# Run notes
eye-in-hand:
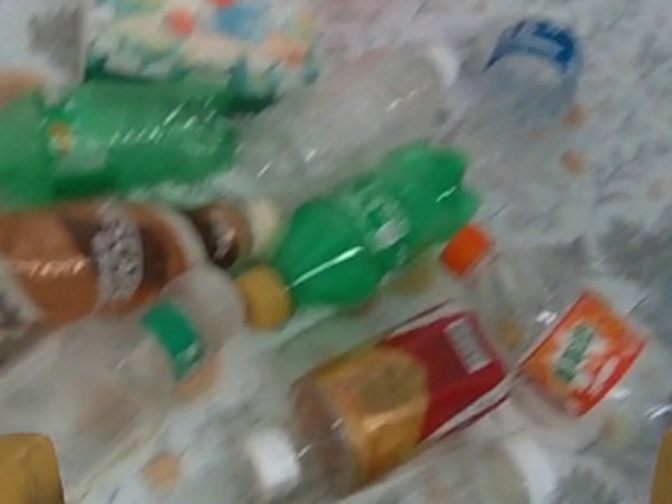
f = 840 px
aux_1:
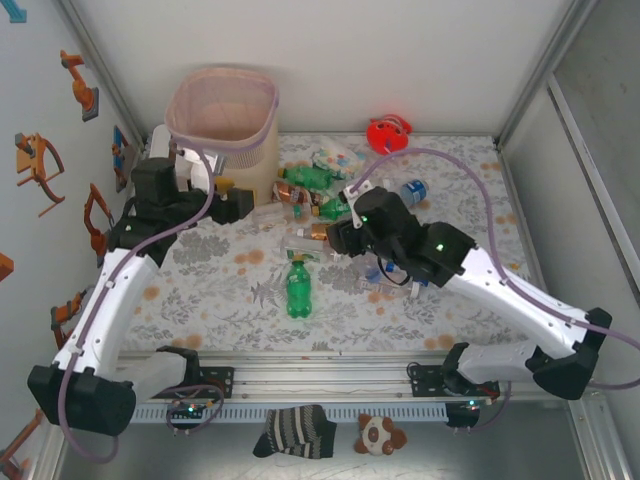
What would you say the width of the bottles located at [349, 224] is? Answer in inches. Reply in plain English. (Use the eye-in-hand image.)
Around 2.1 in across.
